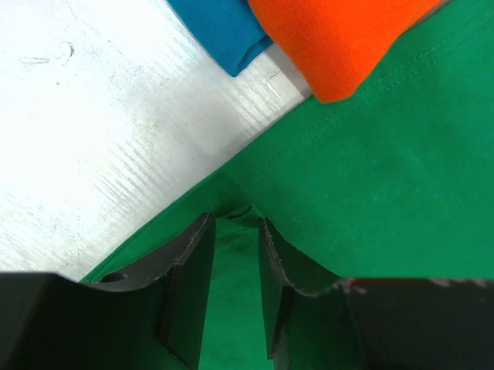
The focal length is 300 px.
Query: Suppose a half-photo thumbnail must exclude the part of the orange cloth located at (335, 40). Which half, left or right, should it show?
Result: left
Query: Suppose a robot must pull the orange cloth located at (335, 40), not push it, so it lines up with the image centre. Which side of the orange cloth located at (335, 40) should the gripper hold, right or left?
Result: left
